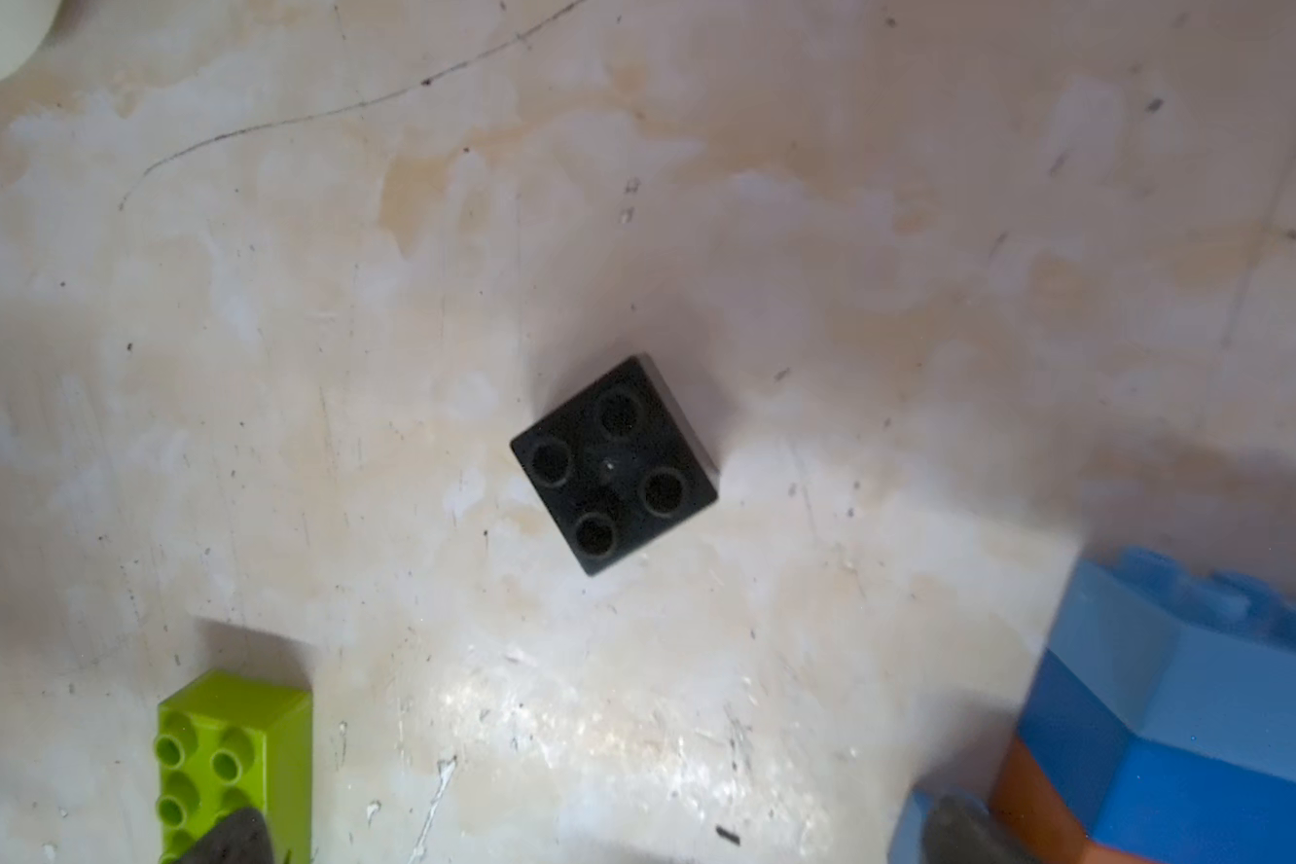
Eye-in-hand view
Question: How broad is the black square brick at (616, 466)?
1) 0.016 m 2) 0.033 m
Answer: 2) 0.033 m

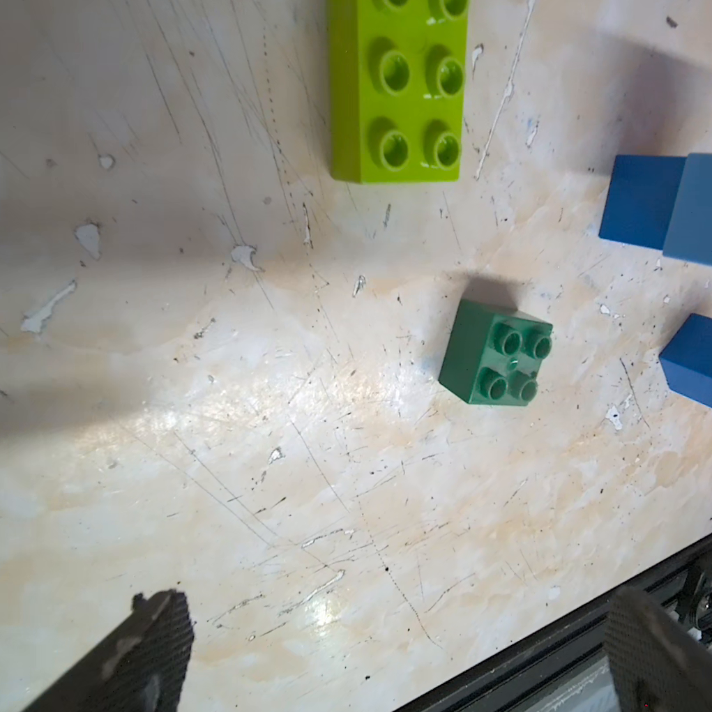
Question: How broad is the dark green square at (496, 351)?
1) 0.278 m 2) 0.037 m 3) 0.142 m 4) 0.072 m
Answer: 2) 0.037 m

